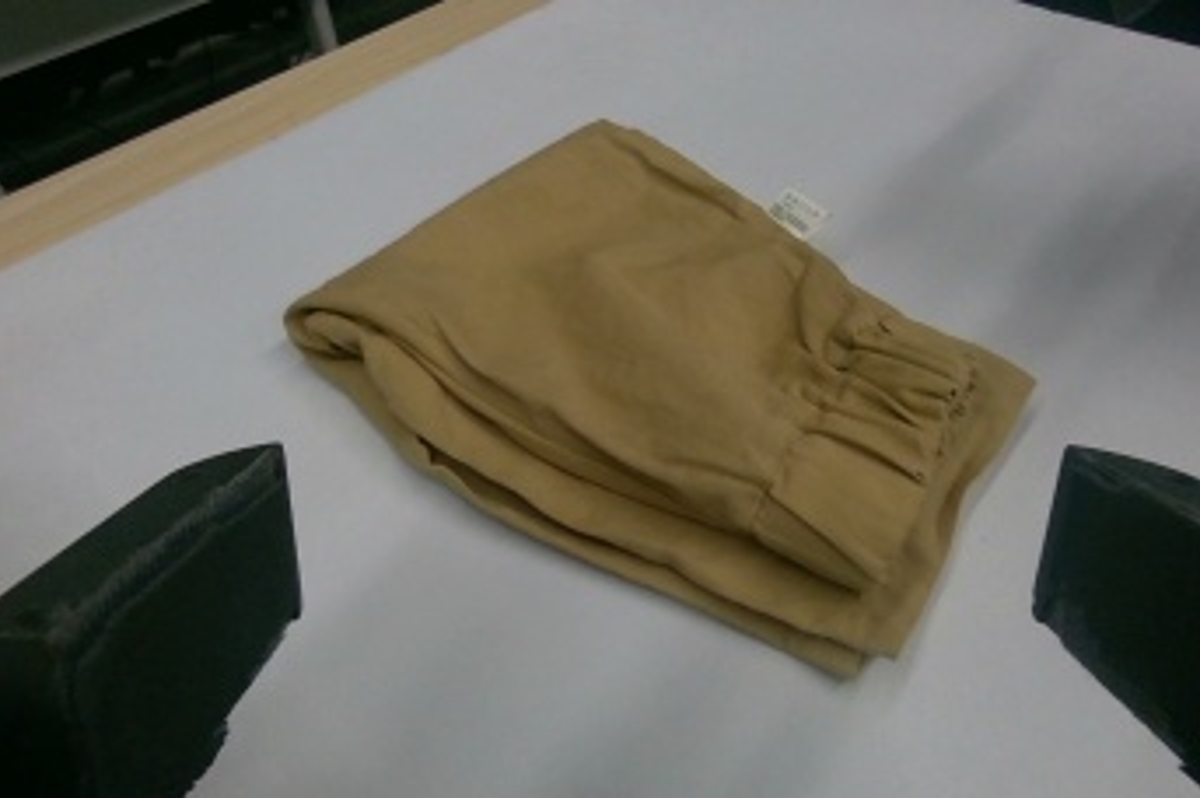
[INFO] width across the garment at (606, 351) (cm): 22.7
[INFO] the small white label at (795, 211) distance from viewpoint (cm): 30.8
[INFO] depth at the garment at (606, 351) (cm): 25.5
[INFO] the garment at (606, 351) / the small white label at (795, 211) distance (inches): 4.4
